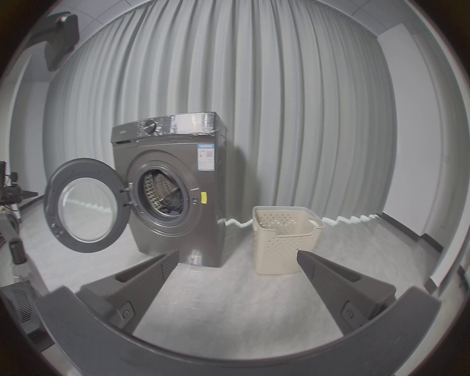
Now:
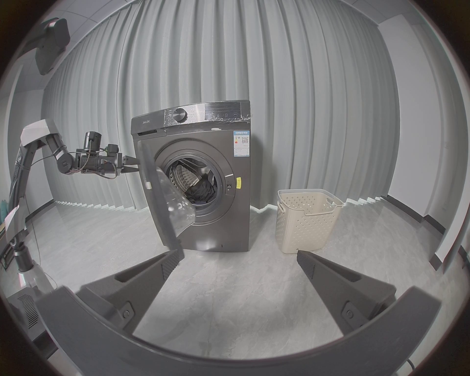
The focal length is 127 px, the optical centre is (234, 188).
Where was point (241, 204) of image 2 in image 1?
[208, 219]
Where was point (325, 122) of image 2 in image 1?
[315, 135]
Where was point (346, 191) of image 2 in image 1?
[337, 208]
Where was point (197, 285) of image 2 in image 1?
[161, 295]
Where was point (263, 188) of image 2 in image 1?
[246, 202]
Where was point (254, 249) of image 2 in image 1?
[227, 265]
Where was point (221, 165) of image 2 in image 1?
[186, 178]
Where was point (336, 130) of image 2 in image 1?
[327, 144]
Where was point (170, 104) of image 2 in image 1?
[158, 112]
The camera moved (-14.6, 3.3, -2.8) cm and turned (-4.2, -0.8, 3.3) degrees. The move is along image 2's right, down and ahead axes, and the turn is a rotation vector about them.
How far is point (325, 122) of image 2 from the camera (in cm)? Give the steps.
Match in image 1: (315, 135)
Lens distortion: too large to triangulate
Depth ≈ 93.4 cm
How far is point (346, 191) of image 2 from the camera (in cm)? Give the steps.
Match in image 1: (337, 208)
Lens distortion: too large to triangulate
Depth ≈ 119.5 cm
